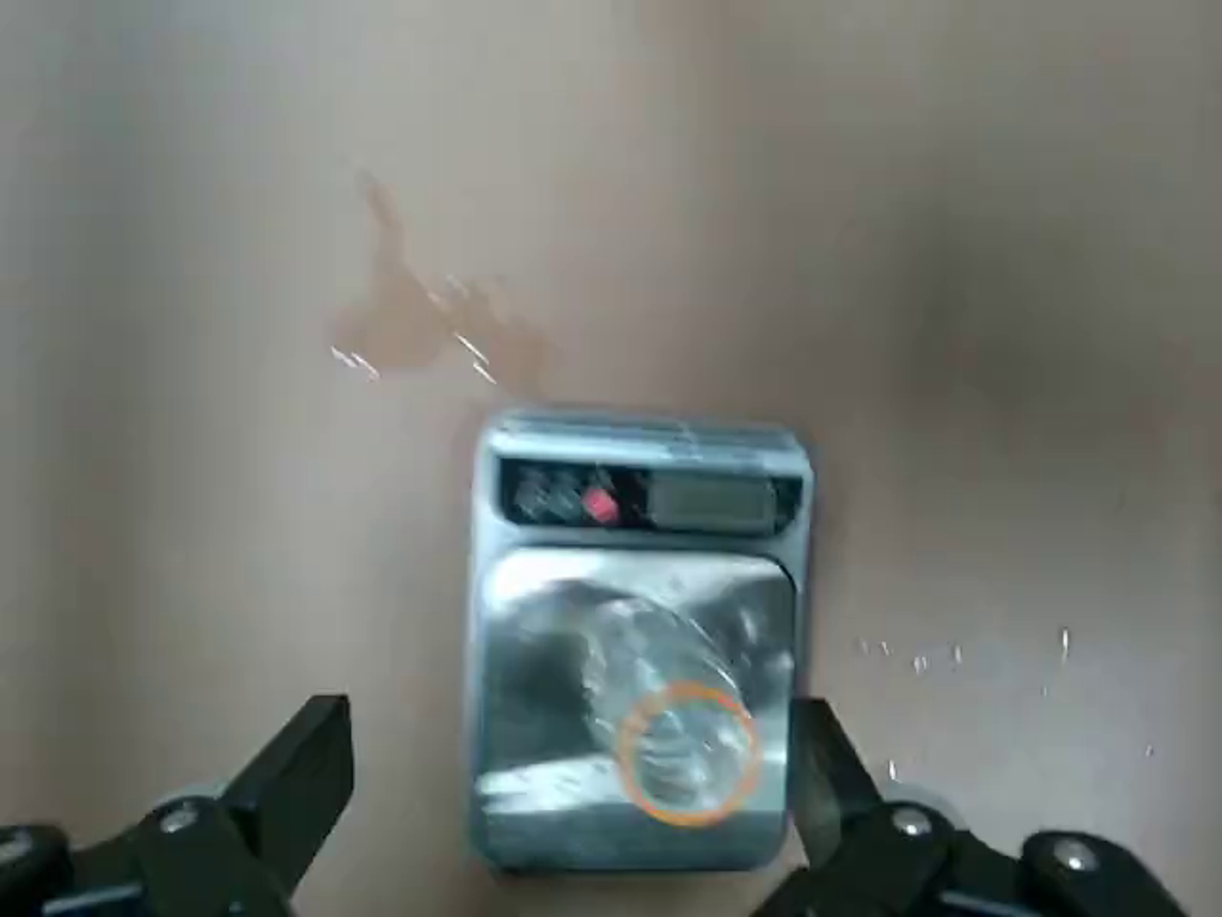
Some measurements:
Input: Estimate the true distance between the electronic balance at (650, 501) and the wet stain at (411, 316). I need it in millimeters.
Output: About 143 millimeters, straight-line.
Input: Is the electronic balance at (650, 501)'s width bigger than 280 millimeters?
Output: nope
Input: Report the depth value at the electronic balance at (650, 501). I need it in millimeters.
Output: Roughly 337 millimeters from the viewpoint.
